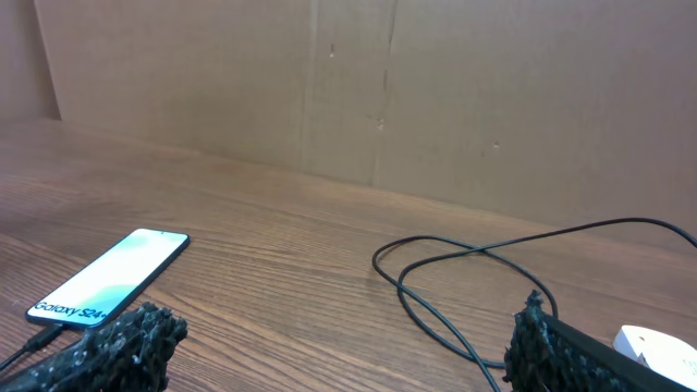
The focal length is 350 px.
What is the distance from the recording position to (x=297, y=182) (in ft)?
2.145

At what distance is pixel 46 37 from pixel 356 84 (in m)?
0.749

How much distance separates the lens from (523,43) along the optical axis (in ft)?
1.667

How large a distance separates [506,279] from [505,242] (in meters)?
0.095

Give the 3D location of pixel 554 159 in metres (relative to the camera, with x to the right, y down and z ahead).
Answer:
(0.326, -0.054, 0.548)

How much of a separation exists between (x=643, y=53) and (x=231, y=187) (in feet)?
2.088

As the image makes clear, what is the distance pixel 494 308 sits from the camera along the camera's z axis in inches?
15.12

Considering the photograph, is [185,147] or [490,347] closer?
[490,347]

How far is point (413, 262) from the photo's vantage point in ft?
1.461

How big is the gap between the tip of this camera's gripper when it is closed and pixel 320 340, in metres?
0.253

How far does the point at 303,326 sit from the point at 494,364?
0.178 metres

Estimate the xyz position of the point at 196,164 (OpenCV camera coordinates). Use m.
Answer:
(-0.293, -0.058, 0.694)

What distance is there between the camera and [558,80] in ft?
1.672

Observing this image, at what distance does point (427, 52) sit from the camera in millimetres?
554

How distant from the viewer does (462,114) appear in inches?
22.45

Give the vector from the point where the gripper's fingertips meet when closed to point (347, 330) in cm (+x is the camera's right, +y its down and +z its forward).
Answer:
(0.3, 9.6, 24.5)

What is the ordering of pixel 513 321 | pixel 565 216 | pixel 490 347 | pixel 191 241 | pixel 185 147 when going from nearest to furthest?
pixel 490 347 → pixel 513 321 → pixel 191 241 → pixel 565 216 → pixel 185 147

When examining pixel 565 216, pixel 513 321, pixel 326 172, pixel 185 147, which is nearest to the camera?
pixel 513 321

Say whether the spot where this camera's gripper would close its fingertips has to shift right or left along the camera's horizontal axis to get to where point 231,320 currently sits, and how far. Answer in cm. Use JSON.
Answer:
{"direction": "left", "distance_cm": 10.9}

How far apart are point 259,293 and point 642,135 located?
0.562m

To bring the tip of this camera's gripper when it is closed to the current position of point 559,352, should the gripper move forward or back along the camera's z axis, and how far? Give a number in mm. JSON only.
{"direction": "back", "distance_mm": 19}

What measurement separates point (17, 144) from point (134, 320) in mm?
898

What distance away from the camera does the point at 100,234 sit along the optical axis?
0.449 meters

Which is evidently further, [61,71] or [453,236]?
[61,71]

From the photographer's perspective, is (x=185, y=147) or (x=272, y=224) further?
(x=185, y=147)

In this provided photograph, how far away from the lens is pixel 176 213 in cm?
51.4

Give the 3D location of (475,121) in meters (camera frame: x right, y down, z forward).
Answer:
(0.209, -0.117, 0.567)
